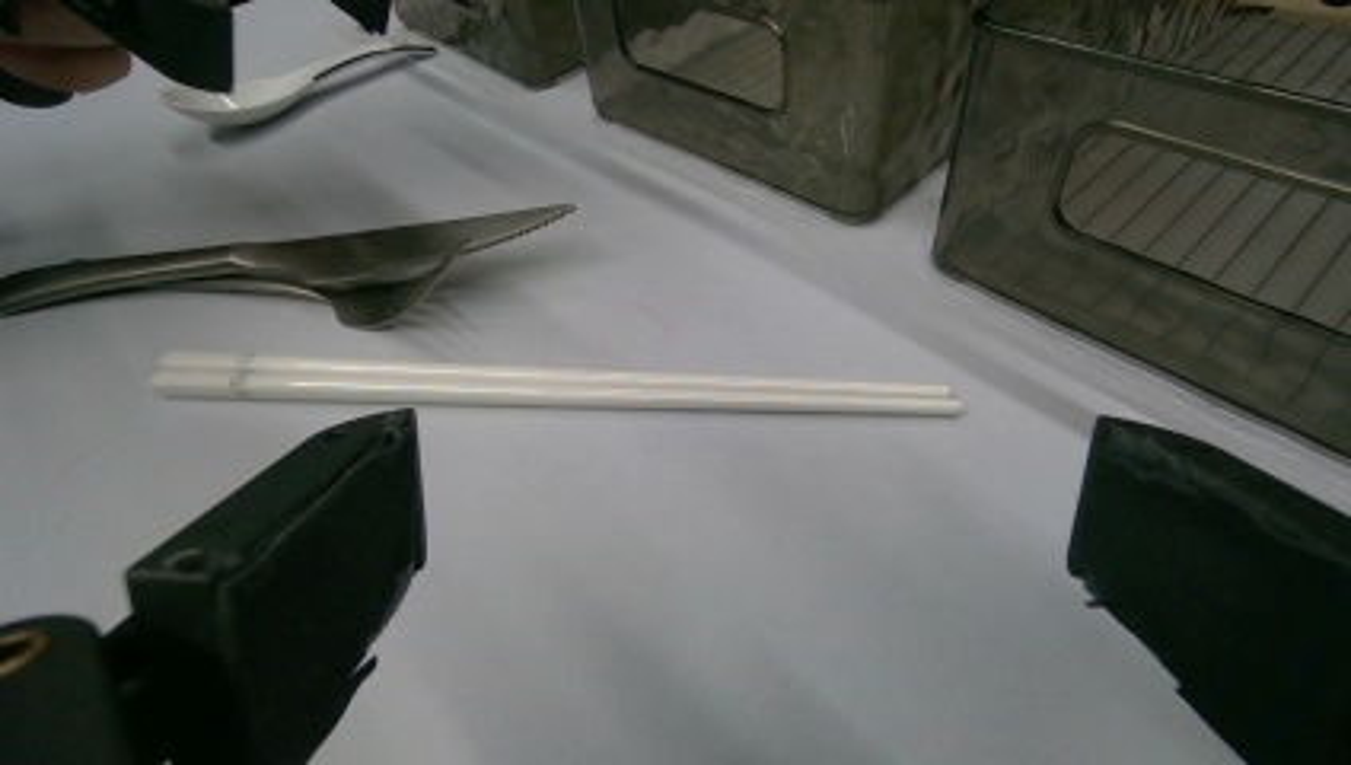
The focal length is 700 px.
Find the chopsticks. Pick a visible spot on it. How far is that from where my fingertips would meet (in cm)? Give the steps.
Where the fingertips would meet: at (729, 422), depth: about 11.2 cm
Chopsticks: at (559, 384), depth: about 20.8 cm
Forward = object depth - fingertip depth = 20.8 - 11.2 = 9.6 cm
Right of the fingertips: about -4.4 cm
Down from the fingertips: about -0.6 cm
Distance = sqrt(forward^2 + right^2 + down^2) = sqrt(9.6^2 + (-4.4)^2 + (-0.6)^2) = 10.6 cm
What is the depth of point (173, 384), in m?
0.226
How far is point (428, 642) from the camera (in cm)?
15.9
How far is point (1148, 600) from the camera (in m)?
0.072
